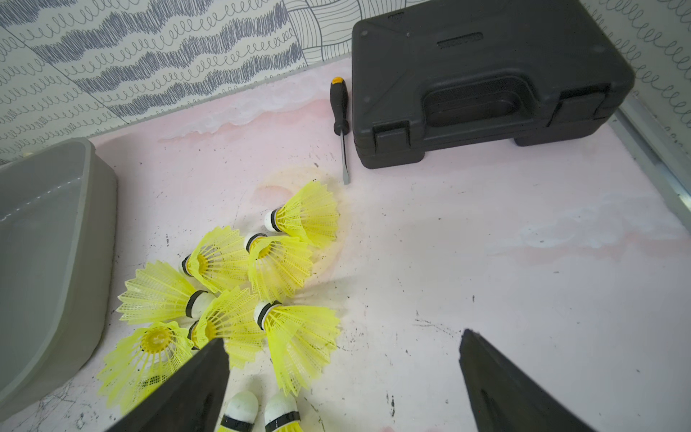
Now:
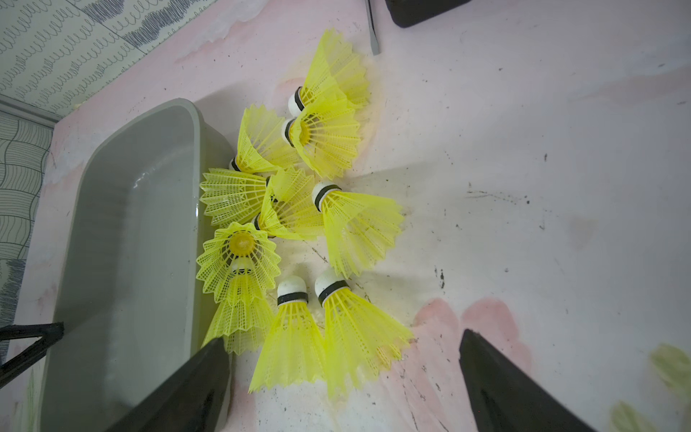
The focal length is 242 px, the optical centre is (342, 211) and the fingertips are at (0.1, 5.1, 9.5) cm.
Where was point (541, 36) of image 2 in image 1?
[468, 200]
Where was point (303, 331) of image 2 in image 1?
out of view
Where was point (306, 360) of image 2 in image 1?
out of view
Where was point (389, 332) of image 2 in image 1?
out of view
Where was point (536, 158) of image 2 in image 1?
[466, 298]
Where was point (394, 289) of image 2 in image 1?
[348, 414]
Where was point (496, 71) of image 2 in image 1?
[436, 219]
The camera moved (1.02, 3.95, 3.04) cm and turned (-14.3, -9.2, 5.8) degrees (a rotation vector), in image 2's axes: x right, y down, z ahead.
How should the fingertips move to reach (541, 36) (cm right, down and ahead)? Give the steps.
In image 1: (468, 200)
Lens distortion: small, but non-square pixels can throw off triangulation
Estimated depth ≈ 17.8 cm
Right of the camera ≈ 14.8 cm
Down from the camera ≈ -12.0 cm
Offset = (right, down, depth) − fingertips = (14.8, -12.0, 17.8) − (0.1, 5.1, 9.5) = (14.7, -17.1, 8.3) cm
Between the fingers? no
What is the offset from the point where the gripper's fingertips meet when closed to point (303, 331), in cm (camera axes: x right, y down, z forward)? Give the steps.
In image 1: out of view, so can't triangulate
Estimated depth ≈ 18.3 cm
Right of the camera ≈ -2.9 cm
Down from the camera ≈ 8.4 cm
Offset = (right, down, depth) − fingertips = (-2.9, 8.4, 18.3) − (0.1, 5.1, 9.5) = (-3.0, 3.3, 8.8) cm
Between the fingers? no
